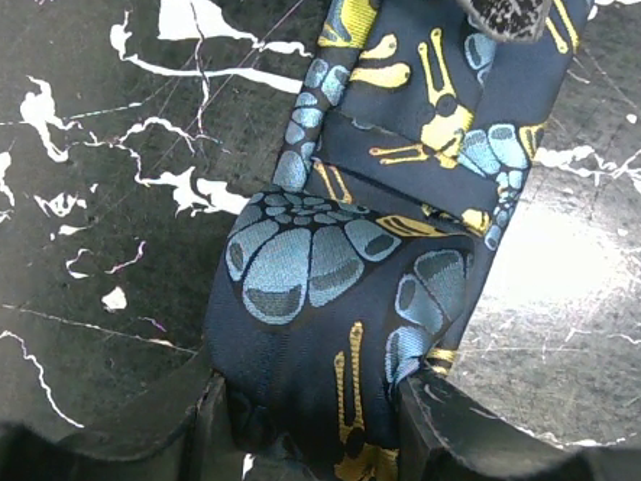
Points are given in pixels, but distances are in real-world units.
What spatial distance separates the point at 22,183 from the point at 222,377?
9.4 cm

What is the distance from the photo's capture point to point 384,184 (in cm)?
14.6

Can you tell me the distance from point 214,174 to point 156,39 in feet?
0.131

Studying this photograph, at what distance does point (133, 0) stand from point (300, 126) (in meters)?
0.058

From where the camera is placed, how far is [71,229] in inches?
6.15

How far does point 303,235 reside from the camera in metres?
0.112

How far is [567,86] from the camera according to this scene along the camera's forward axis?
15.7 cm

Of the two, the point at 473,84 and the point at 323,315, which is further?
the point at 473,84

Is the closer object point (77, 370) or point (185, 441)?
point (185, 441)

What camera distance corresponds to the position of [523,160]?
0.150 metres

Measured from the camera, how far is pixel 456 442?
2.93 inches

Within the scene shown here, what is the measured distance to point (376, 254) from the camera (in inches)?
4.26

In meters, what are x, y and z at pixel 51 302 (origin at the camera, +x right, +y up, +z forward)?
(-0.075, -0.017, 0.156)

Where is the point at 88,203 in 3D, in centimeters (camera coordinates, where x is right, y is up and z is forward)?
(-6.4, 1.0, 15.6)

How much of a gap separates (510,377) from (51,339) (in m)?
0.129

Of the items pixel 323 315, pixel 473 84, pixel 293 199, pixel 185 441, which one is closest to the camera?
pixel 185 441

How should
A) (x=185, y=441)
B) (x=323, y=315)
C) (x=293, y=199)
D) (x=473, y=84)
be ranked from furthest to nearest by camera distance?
(x=473, y=84)
(x=293, y=199)
(x=323, y=315)
(x=185, y=441)

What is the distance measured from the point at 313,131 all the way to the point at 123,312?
0.236 ft

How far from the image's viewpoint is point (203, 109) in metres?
0.157

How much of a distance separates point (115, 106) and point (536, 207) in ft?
0.392

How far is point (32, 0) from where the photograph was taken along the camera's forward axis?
0.515ft

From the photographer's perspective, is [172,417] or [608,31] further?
[608,31]

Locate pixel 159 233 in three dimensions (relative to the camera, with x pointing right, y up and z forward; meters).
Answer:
(-0.044, 0.002, 0.156)
